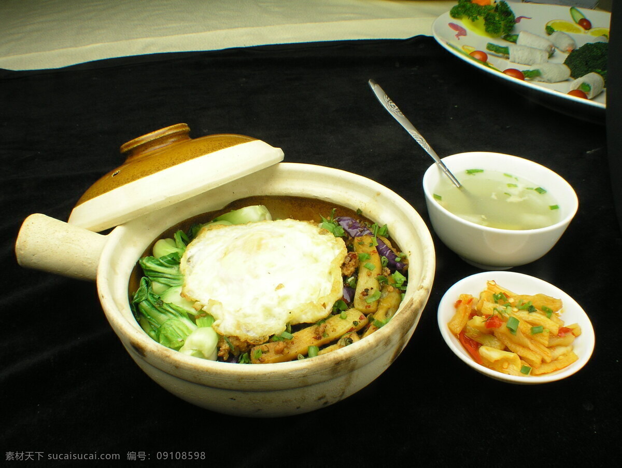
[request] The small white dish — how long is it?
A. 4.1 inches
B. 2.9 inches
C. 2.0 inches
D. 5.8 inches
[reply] A. 4.1 inches
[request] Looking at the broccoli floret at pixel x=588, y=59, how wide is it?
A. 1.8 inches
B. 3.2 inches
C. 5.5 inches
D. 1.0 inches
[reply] A. 1.8 inches
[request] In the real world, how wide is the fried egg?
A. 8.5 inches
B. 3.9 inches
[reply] B. 3.9 inches
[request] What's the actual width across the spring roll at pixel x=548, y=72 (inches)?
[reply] 0.8 inches
